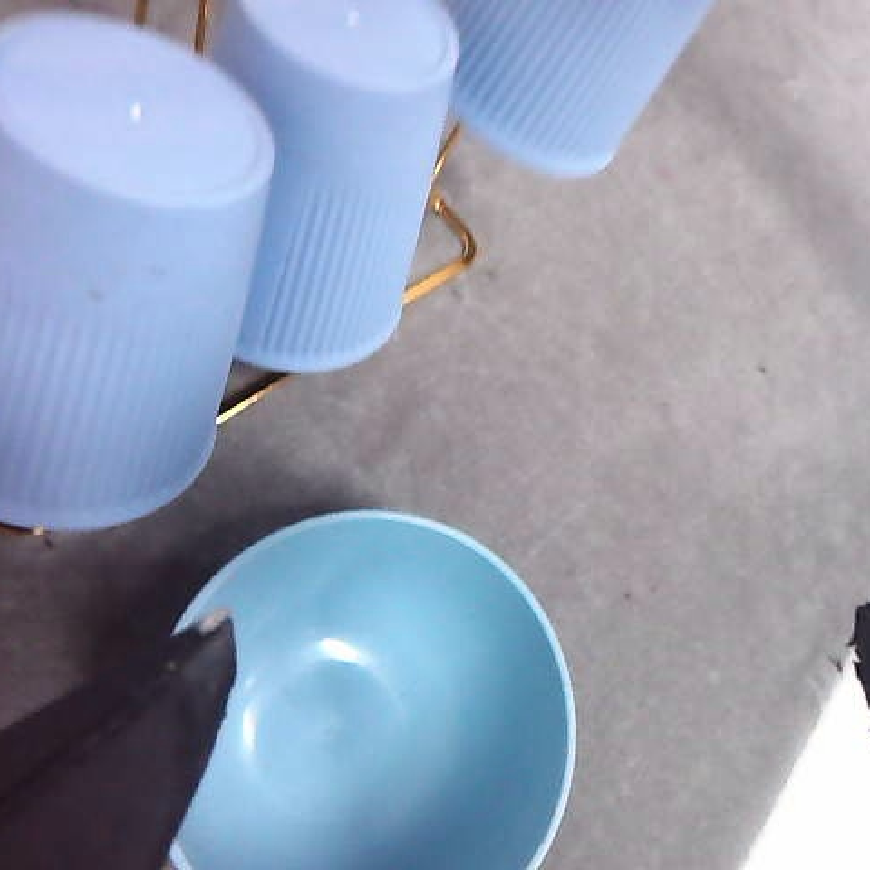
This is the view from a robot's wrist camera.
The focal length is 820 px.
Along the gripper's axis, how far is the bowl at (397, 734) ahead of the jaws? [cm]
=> It's 11.5 cm.
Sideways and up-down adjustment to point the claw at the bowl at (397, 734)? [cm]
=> 5.0 cm left and 11.6 cm down.
